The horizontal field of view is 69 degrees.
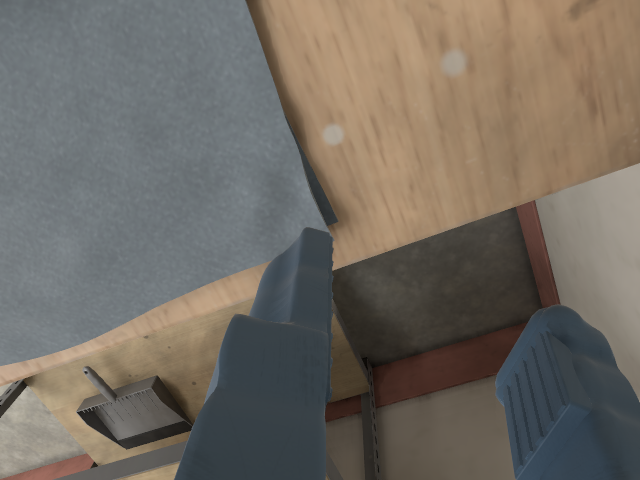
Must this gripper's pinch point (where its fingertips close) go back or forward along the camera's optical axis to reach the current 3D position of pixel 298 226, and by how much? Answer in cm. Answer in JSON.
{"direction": "forward", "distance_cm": 5.1}

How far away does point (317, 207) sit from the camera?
7.70 inches

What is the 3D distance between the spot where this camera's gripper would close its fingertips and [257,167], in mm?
66

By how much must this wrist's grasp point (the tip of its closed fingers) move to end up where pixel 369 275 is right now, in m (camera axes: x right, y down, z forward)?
(0.129, 0.081, 1.075)

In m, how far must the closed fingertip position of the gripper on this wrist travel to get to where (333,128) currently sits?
0.069

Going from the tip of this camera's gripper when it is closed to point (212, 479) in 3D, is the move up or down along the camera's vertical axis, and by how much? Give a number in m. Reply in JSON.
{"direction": "down", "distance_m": 0.019}

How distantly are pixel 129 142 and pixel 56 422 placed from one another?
165.1 cm

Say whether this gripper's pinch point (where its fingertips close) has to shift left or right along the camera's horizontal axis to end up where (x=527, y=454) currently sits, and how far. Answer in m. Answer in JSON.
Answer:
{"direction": "right", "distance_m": 0.050}

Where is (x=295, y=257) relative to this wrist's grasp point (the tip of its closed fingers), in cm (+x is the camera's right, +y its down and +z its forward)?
(-0.7, -0.7, -2.3)

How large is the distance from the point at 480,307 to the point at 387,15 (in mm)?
1187

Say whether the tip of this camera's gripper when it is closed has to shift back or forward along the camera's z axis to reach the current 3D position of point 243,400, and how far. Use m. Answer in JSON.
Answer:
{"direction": "back", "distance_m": 0.076}

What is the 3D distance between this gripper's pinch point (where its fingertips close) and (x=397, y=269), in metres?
1.085

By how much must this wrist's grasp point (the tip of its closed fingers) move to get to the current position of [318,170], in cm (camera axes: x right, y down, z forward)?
(-0.1, -4.1, 4.6)

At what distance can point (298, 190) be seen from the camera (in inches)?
7.70

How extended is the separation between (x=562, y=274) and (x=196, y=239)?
0.937 meters

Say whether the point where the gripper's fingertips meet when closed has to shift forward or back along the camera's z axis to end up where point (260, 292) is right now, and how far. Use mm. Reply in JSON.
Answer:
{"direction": "back", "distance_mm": 26}

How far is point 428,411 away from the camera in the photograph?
1151mm

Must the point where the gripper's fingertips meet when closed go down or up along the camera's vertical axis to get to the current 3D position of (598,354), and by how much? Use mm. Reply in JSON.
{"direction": "down", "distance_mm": 19}

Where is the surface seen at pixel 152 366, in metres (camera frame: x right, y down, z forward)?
(-0.451, 0.341, 1.260)

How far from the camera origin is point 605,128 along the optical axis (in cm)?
18.4
